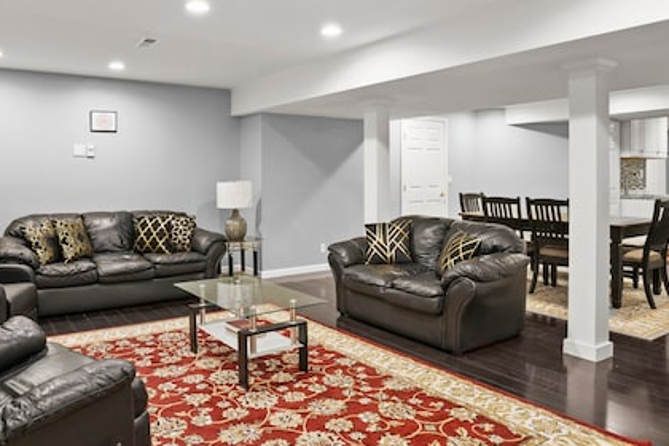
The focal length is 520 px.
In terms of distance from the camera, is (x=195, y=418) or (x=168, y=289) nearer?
(x=195, y=418)

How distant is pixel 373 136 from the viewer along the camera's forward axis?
19.0ft

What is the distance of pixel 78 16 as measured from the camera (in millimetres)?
3618

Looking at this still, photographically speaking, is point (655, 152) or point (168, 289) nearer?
point (168, 289)

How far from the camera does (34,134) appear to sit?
5439mm

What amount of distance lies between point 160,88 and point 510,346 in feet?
15.8

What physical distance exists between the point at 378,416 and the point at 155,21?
10.3 ft

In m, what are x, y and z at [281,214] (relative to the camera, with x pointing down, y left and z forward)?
(-0.12, 0.71, 6.80)

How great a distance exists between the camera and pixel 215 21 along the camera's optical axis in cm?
383

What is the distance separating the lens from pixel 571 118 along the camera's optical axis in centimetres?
389

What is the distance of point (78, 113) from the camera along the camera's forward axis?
5700 mm

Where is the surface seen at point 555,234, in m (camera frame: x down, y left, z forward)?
(0.10, -2.25, 5.66)

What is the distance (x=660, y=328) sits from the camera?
4680 millimetres

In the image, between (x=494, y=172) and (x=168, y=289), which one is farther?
(x=494, y=172)

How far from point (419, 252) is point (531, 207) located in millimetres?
1583

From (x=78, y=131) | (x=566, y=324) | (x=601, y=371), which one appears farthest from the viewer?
(x=78, y=131)

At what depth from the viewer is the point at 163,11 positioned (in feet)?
11.8

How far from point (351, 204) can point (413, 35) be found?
142 inches

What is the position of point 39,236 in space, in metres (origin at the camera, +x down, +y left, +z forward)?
(0.13, 2.85, 4.84)

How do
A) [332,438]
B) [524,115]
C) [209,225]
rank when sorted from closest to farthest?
1. [332,438]
2. [209,225]
3. [524,115]

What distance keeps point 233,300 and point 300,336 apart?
21.3 inches

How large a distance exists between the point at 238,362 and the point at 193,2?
2.40 meters

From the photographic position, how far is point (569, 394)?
328 centimetres
